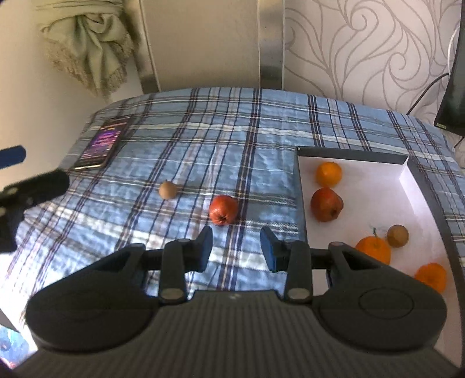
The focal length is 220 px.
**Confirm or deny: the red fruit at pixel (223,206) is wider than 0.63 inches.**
Yes

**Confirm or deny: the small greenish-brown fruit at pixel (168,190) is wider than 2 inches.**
No

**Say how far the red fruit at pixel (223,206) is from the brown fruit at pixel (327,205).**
~4.2 inches

